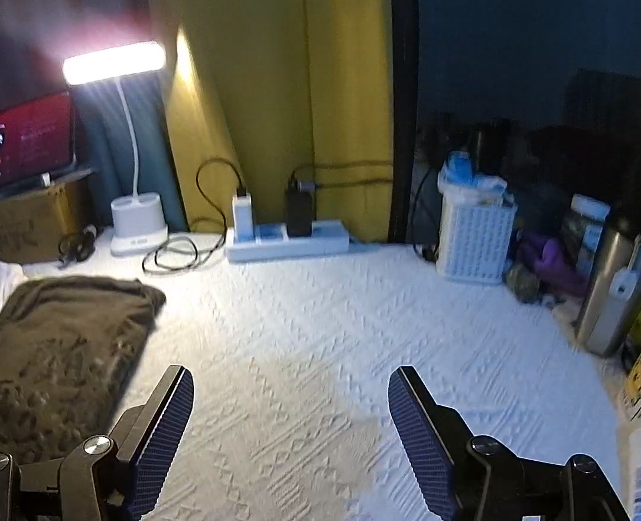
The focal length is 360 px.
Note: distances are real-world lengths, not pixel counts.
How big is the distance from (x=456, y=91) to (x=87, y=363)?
0.591 m

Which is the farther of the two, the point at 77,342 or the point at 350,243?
the point at 350,243

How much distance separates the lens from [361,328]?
0.406 metres

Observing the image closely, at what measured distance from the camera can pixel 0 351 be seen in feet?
0.950

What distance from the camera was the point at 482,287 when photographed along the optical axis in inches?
18.55

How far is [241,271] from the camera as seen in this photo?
515 millimetres

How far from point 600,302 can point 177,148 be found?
0.630 metres

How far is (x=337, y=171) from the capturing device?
539 millimetres

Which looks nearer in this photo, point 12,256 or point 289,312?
point 289,312

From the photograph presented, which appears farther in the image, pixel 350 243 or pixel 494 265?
pixel 350 243

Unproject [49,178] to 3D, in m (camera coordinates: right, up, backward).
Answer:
(-0.451, 0.145, -0.474)

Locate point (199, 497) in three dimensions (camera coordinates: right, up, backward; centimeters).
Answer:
(-9.0, -18.1, -22.3)

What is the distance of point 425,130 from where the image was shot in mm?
488

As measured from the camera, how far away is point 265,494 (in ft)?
0.750

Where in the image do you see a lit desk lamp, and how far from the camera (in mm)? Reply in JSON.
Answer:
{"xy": [135, 224], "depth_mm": 575}

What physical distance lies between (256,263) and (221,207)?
0.130 m

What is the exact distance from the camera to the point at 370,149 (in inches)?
19.49

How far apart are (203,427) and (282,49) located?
19.23 inches
